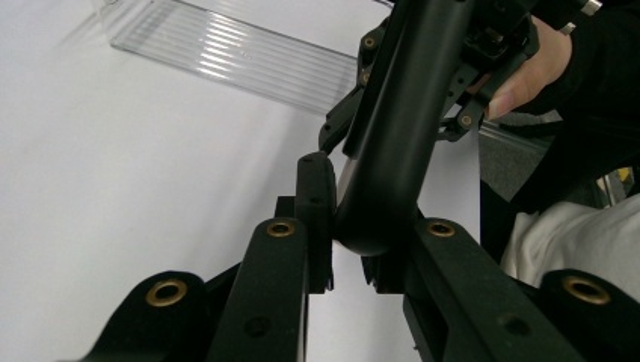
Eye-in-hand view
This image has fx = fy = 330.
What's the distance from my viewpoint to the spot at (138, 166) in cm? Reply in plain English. I'd estimate 25.8 cm.
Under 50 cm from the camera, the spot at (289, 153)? Yes.
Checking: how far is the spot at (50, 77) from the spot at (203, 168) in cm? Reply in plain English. Roughly 16.4 cm.
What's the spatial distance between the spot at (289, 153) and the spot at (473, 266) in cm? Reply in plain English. My estimate is 23.8 cm.
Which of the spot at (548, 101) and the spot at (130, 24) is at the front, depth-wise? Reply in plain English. The spot at (548, 101) is closest.
